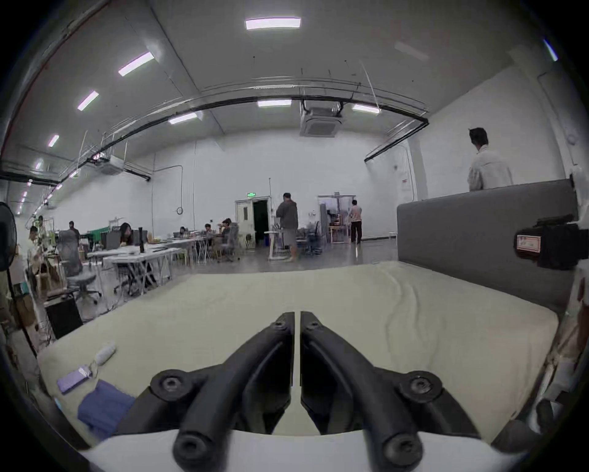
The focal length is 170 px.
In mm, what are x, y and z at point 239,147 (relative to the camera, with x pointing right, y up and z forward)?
(-2437, 3908, 6818)

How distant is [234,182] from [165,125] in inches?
157.20

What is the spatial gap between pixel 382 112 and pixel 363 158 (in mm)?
2399

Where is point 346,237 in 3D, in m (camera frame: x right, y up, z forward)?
(2.249, -0.036, 7.442)

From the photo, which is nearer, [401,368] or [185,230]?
[401,368]

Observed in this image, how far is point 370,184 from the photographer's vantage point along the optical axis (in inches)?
288.21

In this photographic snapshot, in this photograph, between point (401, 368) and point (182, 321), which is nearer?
point (401, 368)

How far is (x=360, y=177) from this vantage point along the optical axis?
7.278 meters

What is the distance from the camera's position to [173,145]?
21.181 feet

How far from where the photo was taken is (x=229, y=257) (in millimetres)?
4856

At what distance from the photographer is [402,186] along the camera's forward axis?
703.9 cm

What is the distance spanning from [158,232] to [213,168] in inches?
157.05

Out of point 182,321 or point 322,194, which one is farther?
point 322,194

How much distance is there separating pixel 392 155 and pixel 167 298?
31.602ft

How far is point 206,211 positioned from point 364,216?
6949 mm

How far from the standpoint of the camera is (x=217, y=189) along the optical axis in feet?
22.371

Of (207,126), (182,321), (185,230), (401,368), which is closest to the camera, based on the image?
(401,368)

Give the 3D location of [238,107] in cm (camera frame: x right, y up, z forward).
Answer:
(-203.9, 469.8, 503.0)

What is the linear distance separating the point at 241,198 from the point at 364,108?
606.5 centimetres

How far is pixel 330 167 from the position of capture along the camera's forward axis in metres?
7.172

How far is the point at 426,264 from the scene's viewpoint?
3.401ft

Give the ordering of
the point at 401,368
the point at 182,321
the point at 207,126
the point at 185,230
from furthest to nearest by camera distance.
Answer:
the point at 185,230, the point at 207,126, the point at 182,321, the point at 401,368

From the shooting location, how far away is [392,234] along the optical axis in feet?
24.354
